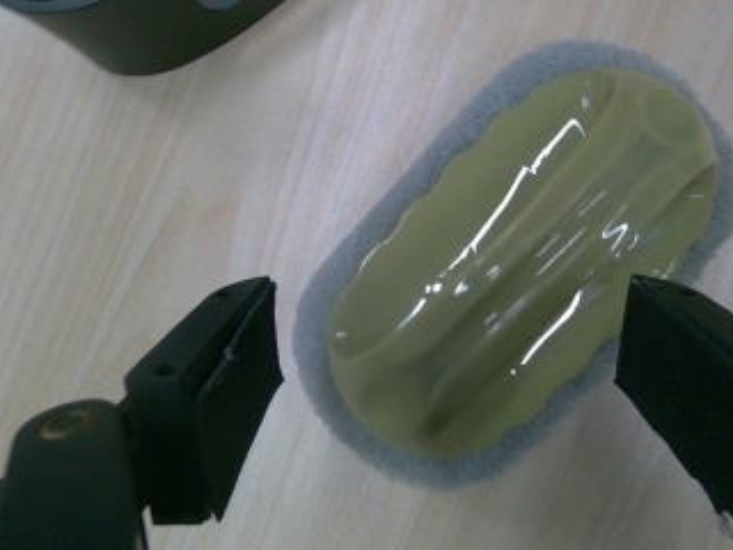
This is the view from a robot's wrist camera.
### Could you estimate how far the point at (340, 452) is from the camera? Reply in plain English.
Its depth is about 169 mm.

### Measure the point at (553, 514) to the point at (560, 418), straight line. Reply in plain English.
About 33 mm, straight-line.

### whats closer to the camera the point at (560, 418) or the point at (205, 452)
Reply in plain English.
It's the point at (205, 452).

### In this image, is the point at (553, 514) over 80 mm away from the camera? Answer yes or no.
yes

### Find the distance between the point at (269, 436) and the camera. Reply in plain English.
It's 171 mm away.

### Guess how far the point at (253, 475) is from the lens. Reply in plain English.
The point at (253, 475) sits about 172 mm away.

### What's the as-the-crow-flies distance from the point at (253, 475) to the point at (269, 436)? Reply in plain English.
Just about 15 mm.

